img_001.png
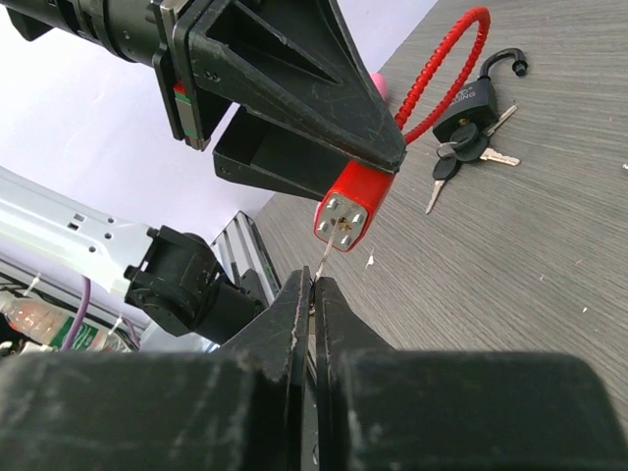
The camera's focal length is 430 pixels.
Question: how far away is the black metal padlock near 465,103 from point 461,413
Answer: 39.5cm

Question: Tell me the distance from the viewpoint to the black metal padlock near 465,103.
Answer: 38.1cm

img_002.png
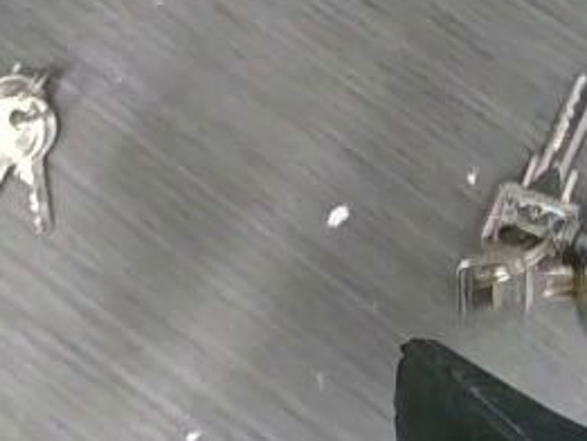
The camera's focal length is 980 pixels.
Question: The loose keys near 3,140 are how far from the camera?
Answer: 21.9cm

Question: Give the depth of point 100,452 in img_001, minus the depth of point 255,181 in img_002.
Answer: -18.8cm

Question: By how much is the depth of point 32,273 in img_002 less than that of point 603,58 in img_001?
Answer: 10.0cm

